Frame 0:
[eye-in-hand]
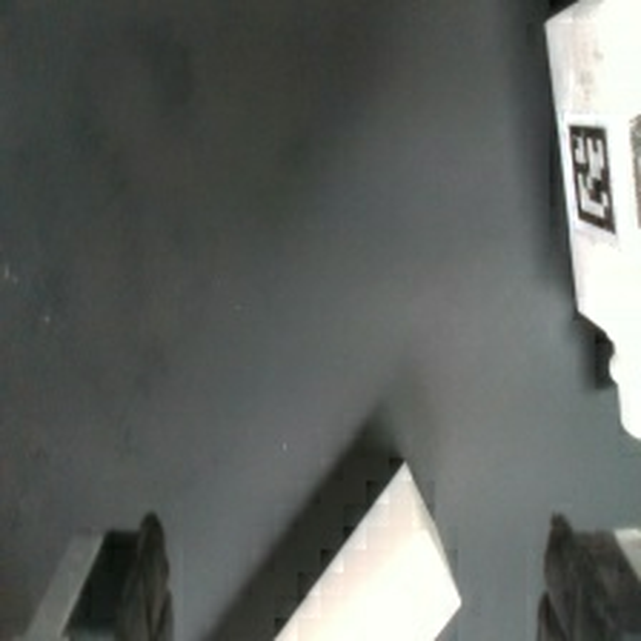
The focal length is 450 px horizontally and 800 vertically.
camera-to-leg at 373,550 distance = 0.164 m
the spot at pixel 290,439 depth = 0.171 m
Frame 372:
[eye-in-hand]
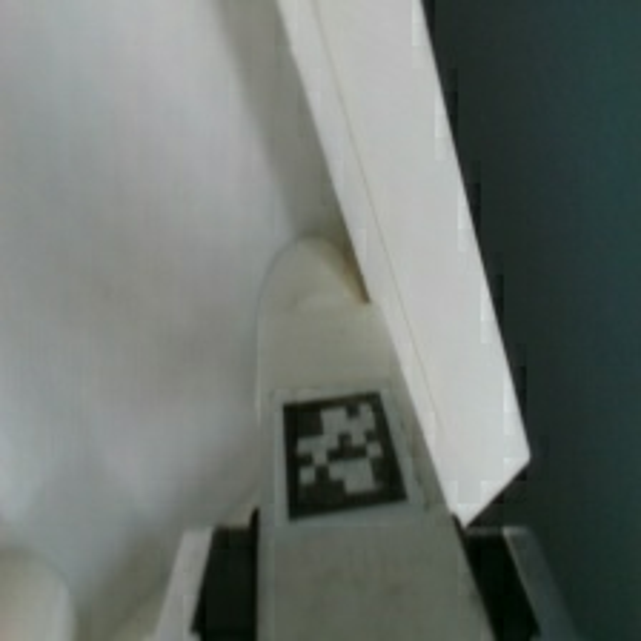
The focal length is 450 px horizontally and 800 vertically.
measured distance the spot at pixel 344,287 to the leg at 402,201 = 0.021 m
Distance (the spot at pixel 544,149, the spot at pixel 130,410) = 0.138 m
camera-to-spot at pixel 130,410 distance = 0.143 m
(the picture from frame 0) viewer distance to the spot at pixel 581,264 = 0.164 m
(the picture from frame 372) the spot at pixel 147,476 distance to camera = 0.148 m
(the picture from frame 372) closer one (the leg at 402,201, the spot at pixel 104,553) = the leg at 402,201
